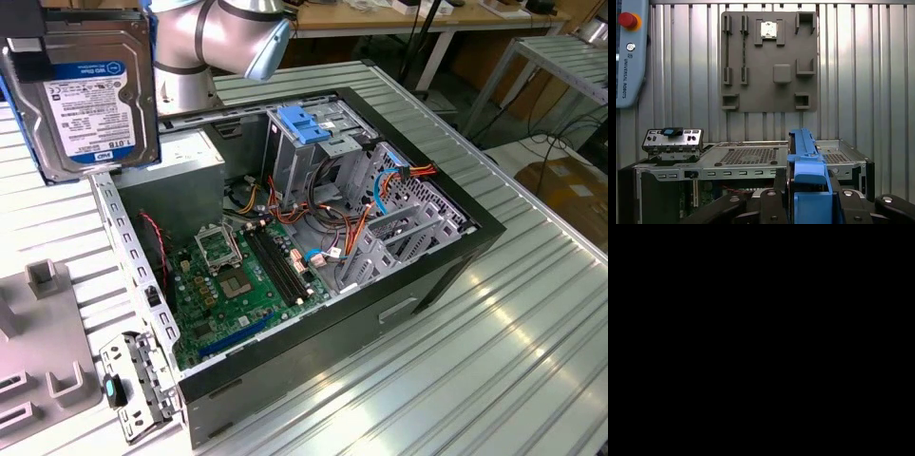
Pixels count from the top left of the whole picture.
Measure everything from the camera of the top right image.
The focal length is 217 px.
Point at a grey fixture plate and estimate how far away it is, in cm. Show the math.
Location: (769, 87)
Endpoints: (769, 11), (769, 112)
Apparent size = 112 - 11 = 101 px
Real size ≈ 21.8 cm
Depth = focal length · real size / apparent size = 217 · 21.8 / 101 = 46.8 cm
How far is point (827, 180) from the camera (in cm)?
12.4
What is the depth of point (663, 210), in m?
0.374
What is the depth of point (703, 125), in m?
0.472
